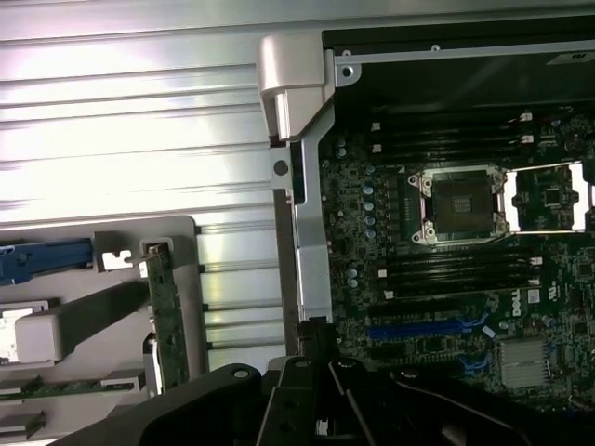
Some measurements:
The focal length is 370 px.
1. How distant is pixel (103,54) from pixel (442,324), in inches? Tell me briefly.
16.9 inches
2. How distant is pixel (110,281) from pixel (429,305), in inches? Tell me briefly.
12.5 inches
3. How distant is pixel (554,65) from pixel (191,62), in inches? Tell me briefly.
12.3 inches
